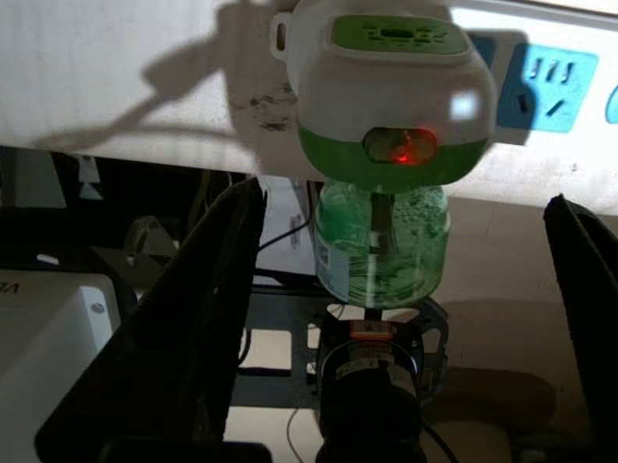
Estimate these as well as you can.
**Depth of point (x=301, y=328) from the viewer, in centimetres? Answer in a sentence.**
The distance from the camera to point (x=301, y=328) is 48.4 centimetres.

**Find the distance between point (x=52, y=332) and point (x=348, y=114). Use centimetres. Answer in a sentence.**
Going straight from point (x=52, y=332) to point (x=348, y=114) covers 38.6 centimetres.

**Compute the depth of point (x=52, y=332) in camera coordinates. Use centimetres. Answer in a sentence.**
Point (x=52, y=332) is at a depth of 43.2 centimetres.

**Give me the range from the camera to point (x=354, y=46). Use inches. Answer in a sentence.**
Relative to the camera, point (x=354, y=46) sits at a depth of 5.5 inches.

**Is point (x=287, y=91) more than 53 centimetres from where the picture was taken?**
No

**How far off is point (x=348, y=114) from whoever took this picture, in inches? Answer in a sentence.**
From where the picture was taken, point (x=348, y=114) is about 5.2 inches away.

